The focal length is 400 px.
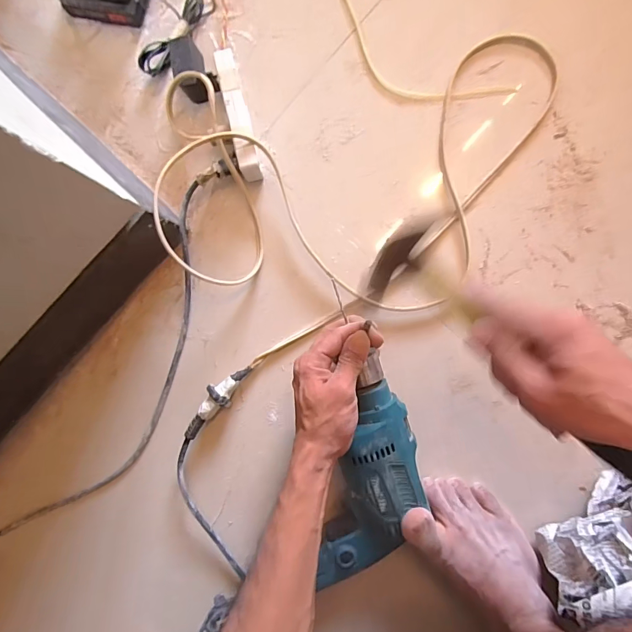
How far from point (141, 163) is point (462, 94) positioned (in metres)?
0.406

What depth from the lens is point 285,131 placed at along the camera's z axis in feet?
1.623

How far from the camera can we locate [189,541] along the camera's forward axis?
1.602 ft

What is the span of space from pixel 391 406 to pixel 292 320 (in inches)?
6.29

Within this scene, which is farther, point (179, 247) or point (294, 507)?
point (179, 247)

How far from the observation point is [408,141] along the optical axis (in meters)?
0.479

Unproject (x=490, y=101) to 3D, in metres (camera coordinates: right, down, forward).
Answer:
(0.205, -0.253, 0.465)

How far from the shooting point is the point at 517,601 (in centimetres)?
38.7

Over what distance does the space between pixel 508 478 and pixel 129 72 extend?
0.694 meters

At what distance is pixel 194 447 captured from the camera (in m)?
0.475

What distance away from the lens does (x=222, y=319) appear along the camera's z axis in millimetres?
499

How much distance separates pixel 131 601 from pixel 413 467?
388 millimetres

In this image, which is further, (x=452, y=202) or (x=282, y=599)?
(x=452, y=202)

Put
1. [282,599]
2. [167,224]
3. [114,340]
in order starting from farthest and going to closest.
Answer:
[114,340], [167,224], [282,599]

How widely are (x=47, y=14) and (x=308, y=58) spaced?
1.151 ft

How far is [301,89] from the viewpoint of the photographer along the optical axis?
1.628 feet

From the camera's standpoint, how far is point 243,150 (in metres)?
0.456

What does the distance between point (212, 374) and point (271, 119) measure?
32.7cm

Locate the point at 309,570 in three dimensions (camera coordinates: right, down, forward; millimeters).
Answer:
(-6, 211, 327)

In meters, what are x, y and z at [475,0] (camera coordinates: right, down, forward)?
(0.199, -0.392, 0.492)

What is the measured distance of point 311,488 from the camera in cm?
35.0

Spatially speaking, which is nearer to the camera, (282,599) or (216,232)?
(282,599)

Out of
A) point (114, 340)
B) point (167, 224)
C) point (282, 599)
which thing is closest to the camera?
point (282, 599)
